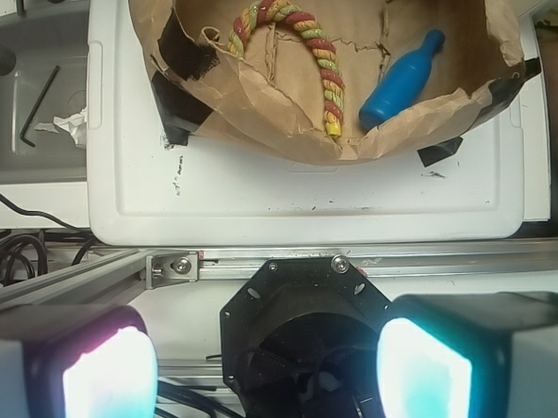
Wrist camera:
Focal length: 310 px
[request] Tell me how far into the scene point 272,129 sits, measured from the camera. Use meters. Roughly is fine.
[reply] around 0.17 meters
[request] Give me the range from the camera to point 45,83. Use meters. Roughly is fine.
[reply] around 0.35 meters
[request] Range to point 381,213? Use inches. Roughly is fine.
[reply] around 12 inches
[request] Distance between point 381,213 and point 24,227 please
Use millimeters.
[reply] around 348 millimeters
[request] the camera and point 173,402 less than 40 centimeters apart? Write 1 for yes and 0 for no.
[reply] 1
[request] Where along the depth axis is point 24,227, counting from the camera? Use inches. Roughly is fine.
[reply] around 11 inches
